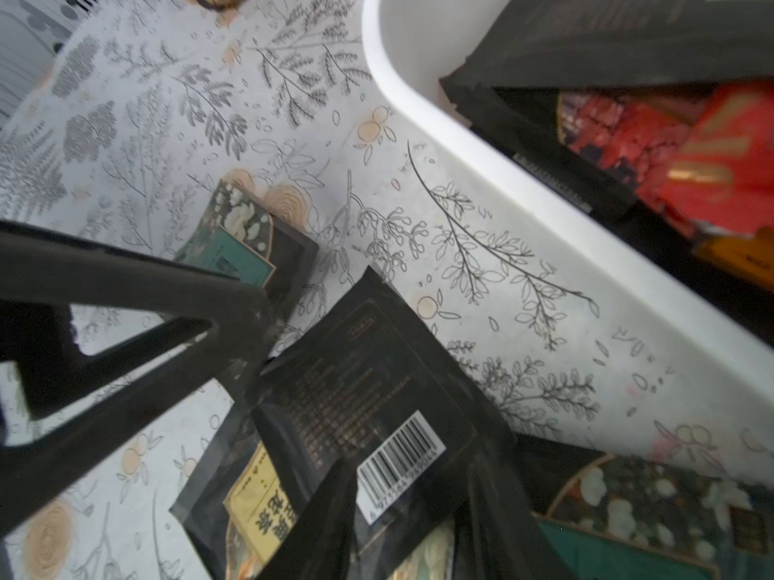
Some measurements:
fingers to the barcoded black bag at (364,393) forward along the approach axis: 3.4 cm
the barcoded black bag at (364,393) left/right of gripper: left
